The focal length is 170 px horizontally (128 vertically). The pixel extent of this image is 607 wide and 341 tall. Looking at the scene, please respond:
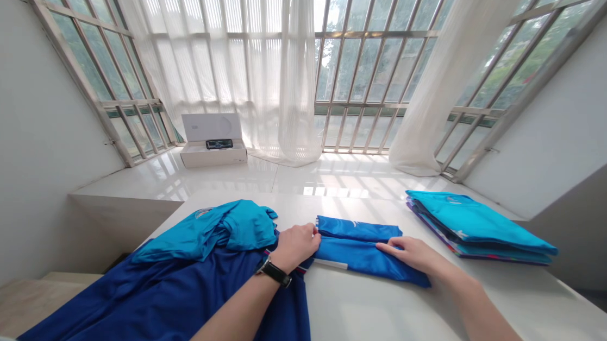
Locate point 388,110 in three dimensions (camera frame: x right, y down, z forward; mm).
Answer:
(528, -502, 1105)

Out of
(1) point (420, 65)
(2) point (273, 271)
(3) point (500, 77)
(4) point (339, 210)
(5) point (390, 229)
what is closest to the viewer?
(2) point (273, 271)

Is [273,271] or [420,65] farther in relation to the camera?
[420,65]

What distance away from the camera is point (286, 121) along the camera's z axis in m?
0.987

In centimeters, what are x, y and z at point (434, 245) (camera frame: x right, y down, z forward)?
(31.6, 24.0, 47.6)

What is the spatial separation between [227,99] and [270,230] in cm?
101.3

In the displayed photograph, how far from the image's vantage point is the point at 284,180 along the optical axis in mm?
1323

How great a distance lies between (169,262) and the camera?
324 millimetres

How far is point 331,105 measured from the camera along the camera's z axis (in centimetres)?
102.4

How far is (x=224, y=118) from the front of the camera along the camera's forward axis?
1.008 metres

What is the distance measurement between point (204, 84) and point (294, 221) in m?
1.454

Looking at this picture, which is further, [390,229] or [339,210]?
[339,210]

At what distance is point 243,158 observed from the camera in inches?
38.28

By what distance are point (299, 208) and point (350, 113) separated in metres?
1.042

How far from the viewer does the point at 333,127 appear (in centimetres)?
113.0

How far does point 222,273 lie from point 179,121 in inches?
47.28

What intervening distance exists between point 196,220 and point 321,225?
13.46 inches

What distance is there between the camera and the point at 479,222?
45.8cm

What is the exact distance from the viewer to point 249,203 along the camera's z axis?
49.8 centimetres

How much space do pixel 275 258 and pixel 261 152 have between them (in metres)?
0.951

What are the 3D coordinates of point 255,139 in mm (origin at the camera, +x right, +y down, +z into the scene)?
(-344, -289, 1137)

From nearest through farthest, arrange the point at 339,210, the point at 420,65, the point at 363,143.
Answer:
the point at 339,210 → the point at 420,65 → the point at 363,143

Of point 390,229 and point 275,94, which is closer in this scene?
point 390,229
